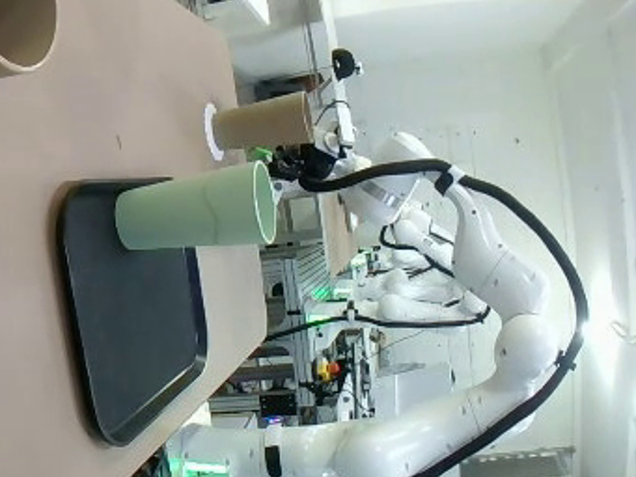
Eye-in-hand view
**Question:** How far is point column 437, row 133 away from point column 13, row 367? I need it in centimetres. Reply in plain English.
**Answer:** My estimate is 560.1 centimetres.

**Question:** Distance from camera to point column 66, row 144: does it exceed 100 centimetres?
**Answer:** no

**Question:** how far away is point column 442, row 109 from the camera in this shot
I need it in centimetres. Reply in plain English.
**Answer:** Its depth is about 580.4 centimetres.

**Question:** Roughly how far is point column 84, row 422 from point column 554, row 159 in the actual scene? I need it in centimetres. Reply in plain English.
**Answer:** I get 571.7 centimetres.

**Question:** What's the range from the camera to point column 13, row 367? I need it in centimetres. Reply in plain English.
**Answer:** Roughly 48.1 centimetres.

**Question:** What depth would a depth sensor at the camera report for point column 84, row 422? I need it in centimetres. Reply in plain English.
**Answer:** Maybe 57.7 centimetres.

